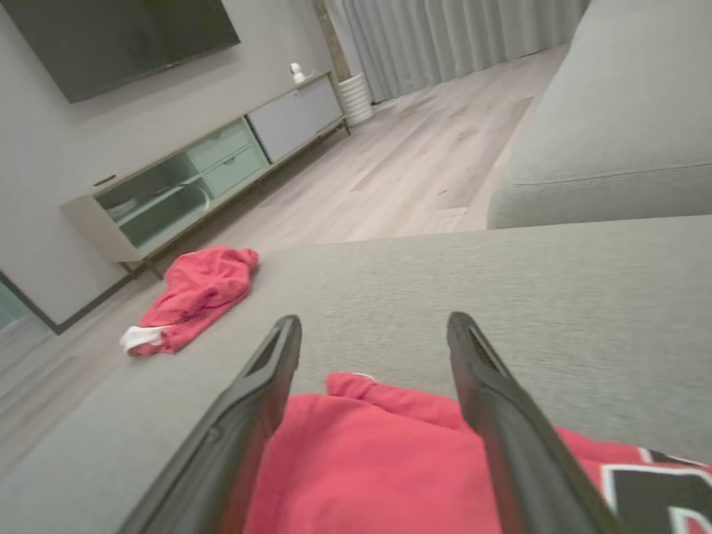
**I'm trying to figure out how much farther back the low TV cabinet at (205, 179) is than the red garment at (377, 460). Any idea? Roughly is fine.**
about 1987 mm

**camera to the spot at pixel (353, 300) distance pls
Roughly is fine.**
about 330 mm

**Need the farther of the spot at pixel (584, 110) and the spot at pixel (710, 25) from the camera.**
the spot at pixel (710, 25)

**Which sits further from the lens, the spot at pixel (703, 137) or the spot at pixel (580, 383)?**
the spot at pixel (703, 137)

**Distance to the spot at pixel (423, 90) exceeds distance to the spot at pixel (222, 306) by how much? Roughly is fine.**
about 3111 mm

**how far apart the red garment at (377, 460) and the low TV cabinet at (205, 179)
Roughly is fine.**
about 2237 mm

